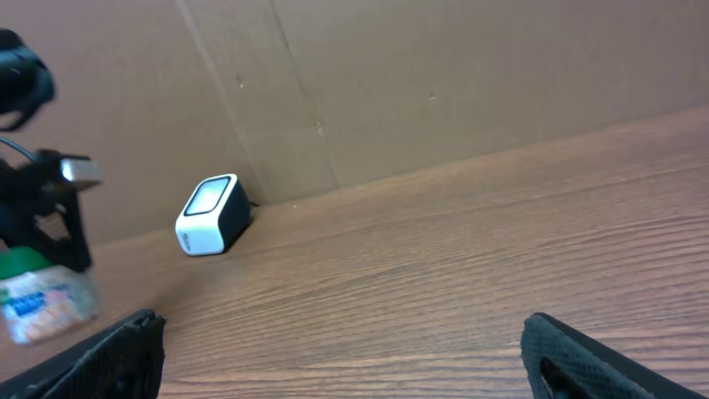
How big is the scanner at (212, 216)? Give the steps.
Real span: about 12.8 cm
Edges: (176, 234), (247, 199)
Span in pixels = sqrt((247 - 176)^2 + (234 - 199)^2) = 79 px
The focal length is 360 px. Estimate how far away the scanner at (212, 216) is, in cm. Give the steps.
Distance = focal length * real span / span in pixels = 360 * 12.8 / 79 = 58.3 cm
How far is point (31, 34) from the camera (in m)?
0.618
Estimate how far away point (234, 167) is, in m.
0.684
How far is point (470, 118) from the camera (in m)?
0.578
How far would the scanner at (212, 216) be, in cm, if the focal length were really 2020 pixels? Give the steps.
Distance = focal length * real span / span in pixels = 2020 * 12.8 / 79 = 327.3 cm
